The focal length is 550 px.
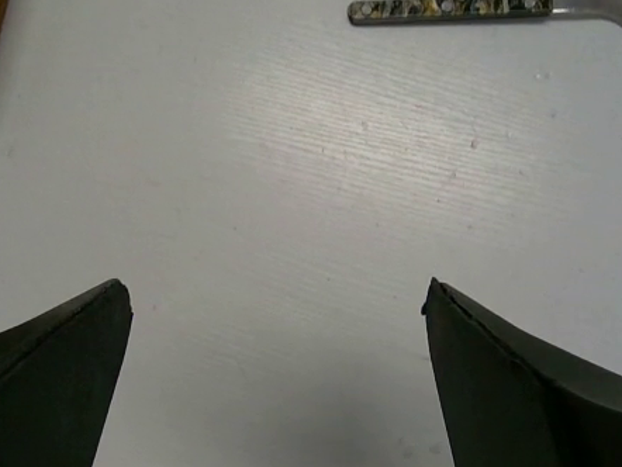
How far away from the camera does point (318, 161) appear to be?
0.333 m

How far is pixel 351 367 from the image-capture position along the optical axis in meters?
0.327

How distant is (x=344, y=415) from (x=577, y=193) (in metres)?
0.186

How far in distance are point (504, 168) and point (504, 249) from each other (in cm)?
4.7

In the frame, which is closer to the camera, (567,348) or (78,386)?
(78,386)

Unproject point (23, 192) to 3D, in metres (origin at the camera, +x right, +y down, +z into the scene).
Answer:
(-0.190, -0.027, 0.358)

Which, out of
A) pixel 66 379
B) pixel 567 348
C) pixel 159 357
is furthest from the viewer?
pixel 159 357

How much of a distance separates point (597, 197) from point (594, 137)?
0.112 ft

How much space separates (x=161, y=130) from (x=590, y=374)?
307 millimetres

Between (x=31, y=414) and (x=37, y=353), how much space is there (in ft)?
0.034

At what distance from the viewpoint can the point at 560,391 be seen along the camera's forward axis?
79 millimetres

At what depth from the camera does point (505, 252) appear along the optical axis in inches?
12.50

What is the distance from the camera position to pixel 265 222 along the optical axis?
13.24 inches

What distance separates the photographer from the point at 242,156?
0.339m

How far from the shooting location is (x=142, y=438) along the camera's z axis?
13.53 inches

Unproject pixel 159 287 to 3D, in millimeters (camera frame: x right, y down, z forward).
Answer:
(-95, 34, 344)

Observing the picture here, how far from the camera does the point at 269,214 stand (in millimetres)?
336

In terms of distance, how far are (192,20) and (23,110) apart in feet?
0.420

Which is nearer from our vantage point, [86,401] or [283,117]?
[86,401]

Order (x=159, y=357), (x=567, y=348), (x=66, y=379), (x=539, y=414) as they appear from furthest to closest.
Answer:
1. (x=159, y=357)
2. (x=567, y=348)
3. (x=66, y=379)
4. (x=539, y=414)

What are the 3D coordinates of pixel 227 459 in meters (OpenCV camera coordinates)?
(-0.051, 0.139, 0.336)

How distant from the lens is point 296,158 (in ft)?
1.098

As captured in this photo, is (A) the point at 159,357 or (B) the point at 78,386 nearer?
(B) the point at 78,386
